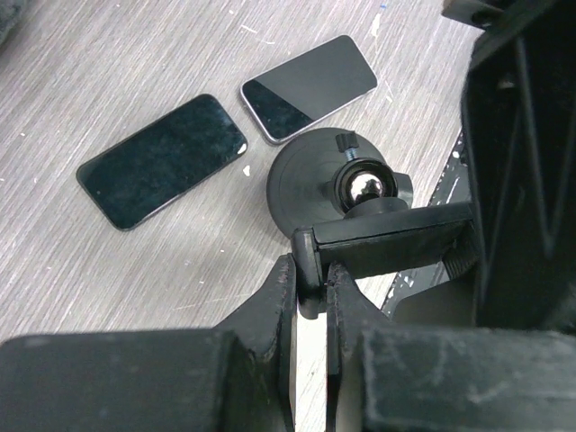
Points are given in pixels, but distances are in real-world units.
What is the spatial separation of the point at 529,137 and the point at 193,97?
360 mm

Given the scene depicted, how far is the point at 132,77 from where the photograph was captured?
384 mm

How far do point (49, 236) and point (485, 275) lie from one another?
36.3 centimetres

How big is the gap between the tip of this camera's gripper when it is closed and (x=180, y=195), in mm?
253

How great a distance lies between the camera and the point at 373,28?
0.45 meters

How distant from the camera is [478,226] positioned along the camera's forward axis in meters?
0.10

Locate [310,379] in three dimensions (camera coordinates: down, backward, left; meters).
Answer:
(0.162, -0.382, -0.022)

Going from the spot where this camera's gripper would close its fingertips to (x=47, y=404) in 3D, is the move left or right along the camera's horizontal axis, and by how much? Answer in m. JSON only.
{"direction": "left", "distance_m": 0.028}

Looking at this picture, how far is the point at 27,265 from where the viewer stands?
346 mm

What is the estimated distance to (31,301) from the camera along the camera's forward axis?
343 millimetres

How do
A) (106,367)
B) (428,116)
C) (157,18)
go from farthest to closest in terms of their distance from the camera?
(428,116), (157,18), (106,367)

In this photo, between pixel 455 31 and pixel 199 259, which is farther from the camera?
pixel 455 31

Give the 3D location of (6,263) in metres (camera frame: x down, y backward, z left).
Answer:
(0.040, -0.343, 0.236)

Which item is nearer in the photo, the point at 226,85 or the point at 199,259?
the point at 199,259

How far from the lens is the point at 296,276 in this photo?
0.13 m

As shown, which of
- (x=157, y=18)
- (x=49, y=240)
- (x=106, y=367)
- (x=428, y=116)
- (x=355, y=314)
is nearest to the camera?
(x=106, y=367)

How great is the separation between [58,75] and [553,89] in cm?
40.8

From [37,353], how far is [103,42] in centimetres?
41.9

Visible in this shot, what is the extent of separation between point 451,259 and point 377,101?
0.33m

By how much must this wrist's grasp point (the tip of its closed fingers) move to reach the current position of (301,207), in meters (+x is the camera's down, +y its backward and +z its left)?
(-0.027, -0.213, -0.005)

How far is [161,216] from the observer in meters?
0.37

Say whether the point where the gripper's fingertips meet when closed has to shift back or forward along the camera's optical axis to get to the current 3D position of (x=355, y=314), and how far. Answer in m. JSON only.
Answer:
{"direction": "back", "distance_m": 0.062}

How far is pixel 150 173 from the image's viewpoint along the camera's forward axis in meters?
0.37

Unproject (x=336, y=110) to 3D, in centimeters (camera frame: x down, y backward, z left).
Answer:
(-11.4, -41.9, -5.3)

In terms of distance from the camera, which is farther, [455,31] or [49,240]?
[455,31]

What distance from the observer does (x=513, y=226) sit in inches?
3.52
